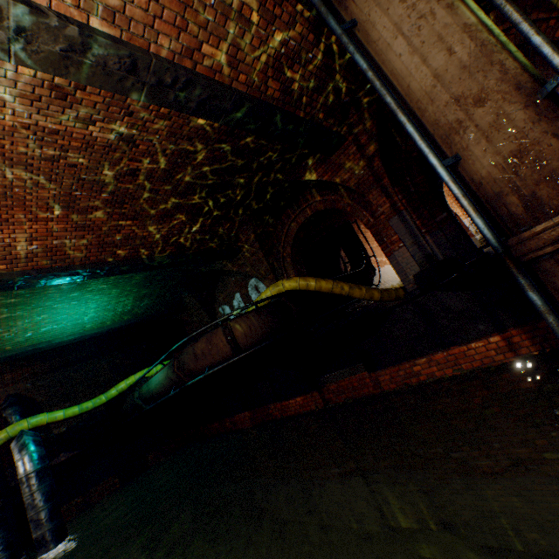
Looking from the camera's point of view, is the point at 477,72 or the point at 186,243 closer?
the point at 477,72

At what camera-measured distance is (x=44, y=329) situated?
902 cm

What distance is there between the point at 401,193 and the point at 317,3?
465 cm

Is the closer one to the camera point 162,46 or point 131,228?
point 162,46

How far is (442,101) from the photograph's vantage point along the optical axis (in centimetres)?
291

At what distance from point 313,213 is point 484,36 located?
6.55m

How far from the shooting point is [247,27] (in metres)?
3.79

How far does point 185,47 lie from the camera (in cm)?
354

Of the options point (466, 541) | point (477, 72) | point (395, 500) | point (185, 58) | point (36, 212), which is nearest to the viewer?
point (477, 72)

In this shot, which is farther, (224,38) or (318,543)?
(318,543)

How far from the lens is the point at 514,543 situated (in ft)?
16.0

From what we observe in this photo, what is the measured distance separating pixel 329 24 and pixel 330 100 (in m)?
2.35

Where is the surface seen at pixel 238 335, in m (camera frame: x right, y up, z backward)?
(-1.05, -1.45, -7.21)

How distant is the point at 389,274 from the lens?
17094 mm

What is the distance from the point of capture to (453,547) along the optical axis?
5.44 metres

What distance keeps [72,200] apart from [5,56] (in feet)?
9.33

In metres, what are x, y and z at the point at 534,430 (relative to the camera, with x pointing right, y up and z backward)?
(4.04, -2.39, -4.43)

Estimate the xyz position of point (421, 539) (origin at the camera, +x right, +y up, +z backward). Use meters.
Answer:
(3.02, -5.53, -5.95)

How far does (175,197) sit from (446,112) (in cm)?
550

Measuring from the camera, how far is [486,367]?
15.4 feet

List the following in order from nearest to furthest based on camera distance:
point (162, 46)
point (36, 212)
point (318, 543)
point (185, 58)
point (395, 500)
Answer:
point (162, 46) → point (185, 58) → point (36, 212) → point (395, 500) → point (318, 543)

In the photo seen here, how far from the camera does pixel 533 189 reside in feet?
8.36

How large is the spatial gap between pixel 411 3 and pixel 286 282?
20.9 ft
